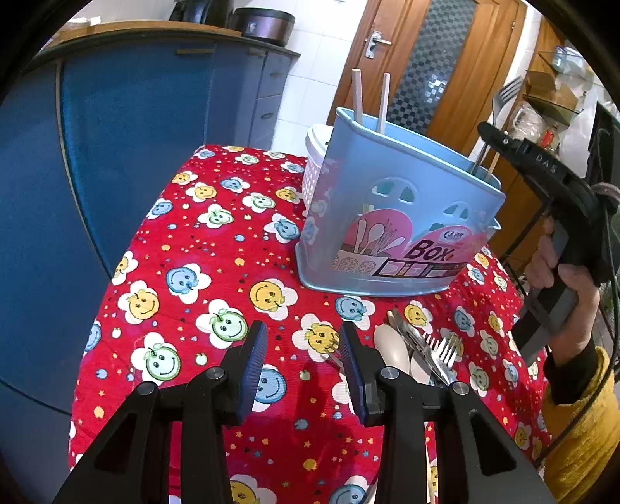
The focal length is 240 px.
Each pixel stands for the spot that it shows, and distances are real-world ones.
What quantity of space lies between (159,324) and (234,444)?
102 mm

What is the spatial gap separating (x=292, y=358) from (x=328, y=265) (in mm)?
78

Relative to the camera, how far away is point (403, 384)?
69mm

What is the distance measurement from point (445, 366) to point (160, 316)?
25.0 centimetres

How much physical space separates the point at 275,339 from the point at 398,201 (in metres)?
0.131

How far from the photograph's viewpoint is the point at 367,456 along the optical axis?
0.403ft

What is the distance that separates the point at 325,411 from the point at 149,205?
63.7 cm

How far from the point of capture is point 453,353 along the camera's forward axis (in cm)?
19.5

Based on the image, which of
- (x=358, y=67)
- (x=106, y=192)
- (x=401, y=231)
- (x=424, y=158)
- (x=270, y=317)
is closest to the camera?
(x=424, y=158)

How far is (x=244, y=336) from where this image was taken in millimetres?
168

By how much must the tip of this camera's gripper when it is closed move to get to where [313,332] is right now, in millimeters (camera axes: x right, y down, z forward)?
(7, 19, 54)

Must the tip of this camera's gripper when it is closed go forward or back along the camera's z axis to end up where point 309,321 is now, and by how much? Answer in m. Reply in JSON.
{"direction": "forward", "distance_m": 0.059}

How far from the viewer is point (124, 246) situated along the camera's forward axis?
1.569 ft

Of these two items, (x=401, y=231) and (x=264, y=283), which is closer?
(x=401, y=231)

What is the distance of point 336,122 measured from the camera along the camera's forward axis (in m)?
0.143

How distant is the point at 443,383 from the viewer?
0.562 feet

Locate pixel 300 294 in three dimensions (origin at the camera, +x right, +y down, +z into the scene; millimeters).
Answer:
(-4, 26, 206)

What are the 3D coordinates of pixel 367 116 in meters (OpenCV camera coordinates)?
(0.047, -0.112, 0.151)

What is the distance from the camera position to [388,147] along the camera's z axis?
4.57 inches

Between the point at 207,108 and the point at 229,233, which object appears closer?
the point at 229,233

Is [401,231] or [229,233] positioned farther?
[229,233]

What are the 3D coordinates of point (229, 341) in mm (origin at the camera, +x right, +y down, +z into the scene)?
(-55, 56, 162)

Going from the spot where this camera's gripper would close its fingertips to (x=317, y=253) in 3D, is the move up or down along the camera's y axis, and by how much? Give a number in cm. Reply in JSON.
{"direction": "up", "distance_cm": 4.4}

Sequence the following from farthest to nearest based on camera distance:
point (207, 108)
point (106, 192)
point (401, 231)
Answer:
point (207, 108), point (106, 192), point (401, 231)

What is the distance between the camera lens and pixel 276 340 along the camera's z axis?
17.2cm

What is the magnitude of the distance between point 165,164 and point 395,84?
1.193 meters

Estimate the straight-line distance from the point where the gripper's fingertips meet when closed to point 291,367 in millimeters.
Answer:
50
